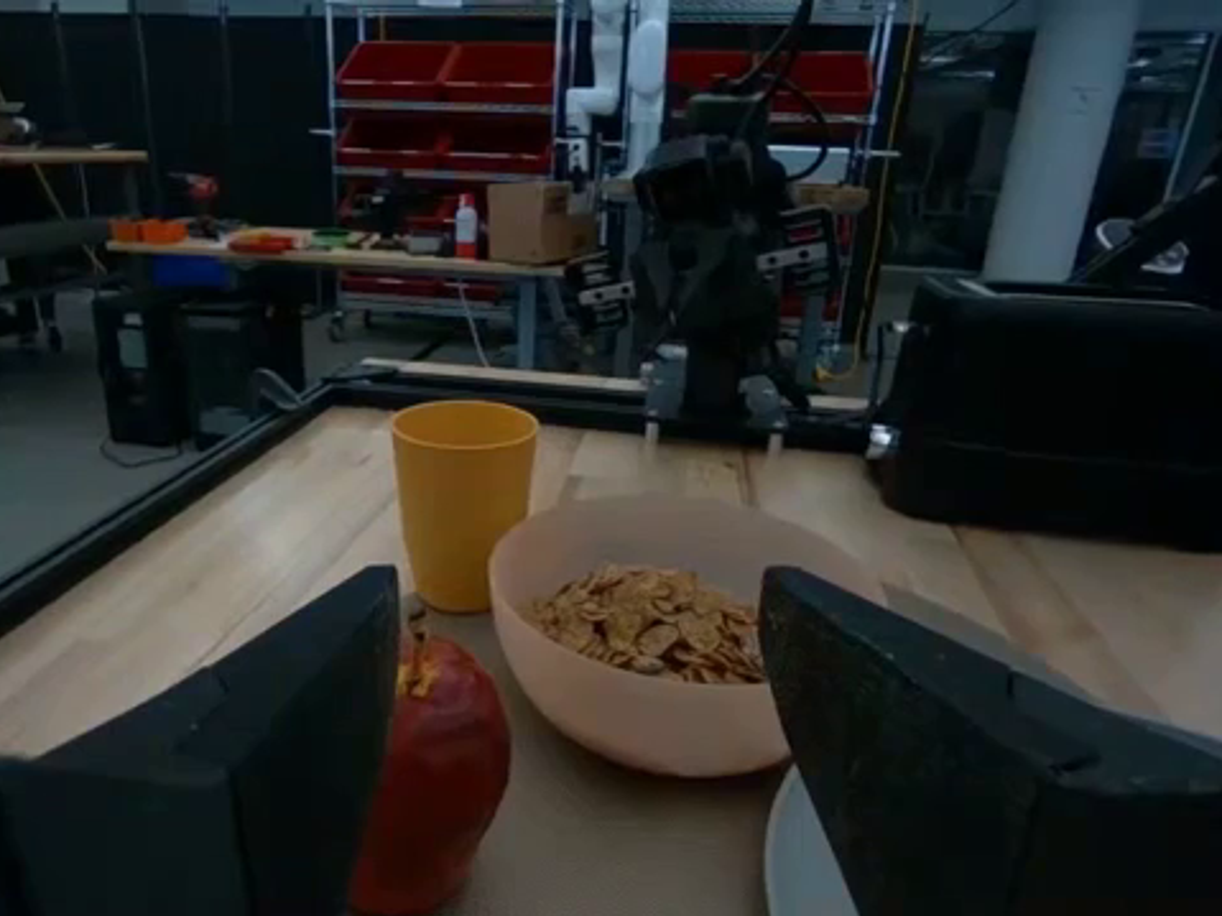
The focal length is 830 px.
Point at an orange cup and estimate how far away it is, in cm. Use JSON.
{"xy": [473, 450], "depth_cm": 41.6}
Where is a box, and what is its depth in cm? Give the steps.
Position in the image: (542, 233)
Edges: (488, 223), (595, 223)
Apparent size = 595 - 488 = 107 px
True size ≈ 37.9 cm
Distance from the camera = focal length × true size / apparent size = 830 × 37.9 / 107 = 294.0 cm
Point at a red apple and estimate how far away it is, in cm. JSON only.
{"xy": [445, 776], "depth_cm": 24.6}
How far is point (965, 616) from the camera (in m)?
0.473
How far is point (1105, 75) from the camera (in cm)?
472.6
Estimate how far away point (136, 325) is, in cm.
311.6
